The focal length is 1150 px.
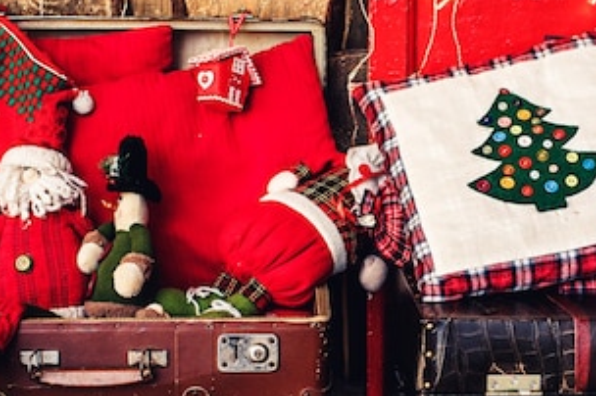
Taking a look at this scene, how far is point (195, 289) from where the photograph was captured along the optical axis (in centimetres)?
203

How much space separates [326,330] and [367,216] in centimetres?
26

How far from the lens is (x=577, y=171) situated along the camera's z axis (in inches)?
70.9

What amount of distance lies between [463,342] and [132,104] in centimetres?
87

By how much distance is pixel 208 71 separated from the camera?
7.16 ft

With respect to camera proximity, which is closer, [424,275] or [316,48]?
[424,275]

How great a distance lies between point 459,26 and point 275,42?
14.3 inches

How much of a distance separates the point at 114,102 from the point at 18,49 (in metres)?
0.20

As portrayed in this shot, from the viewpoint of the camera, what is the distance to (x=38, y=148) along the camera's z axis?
2069 mm

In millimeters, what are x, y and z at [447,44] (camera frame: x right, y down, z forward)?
(291, -298, 2234)

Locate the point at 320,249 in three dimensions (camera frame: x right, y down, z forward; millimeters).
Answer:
(38, 88, 1948)

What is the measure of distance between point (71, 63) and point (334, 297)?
691 mm

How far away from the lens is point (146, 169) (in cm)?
207

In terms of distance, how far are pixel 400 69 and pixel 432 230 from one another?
58cm

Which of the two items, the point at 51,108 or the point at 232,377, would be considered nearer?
the point at 232,377

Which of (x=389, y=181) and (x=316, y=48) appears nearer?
(x=389, y=181)

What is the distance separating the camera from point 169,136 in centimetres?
219

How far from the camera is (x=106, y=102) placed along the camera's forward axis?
2200 mm

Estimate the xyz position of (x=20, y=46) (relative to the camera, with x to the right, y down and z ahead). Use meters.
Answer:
(-0.51, -0.28, 2.19)

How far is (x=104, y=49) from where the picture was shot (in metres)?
2.26

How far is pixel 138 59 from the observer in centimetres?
225
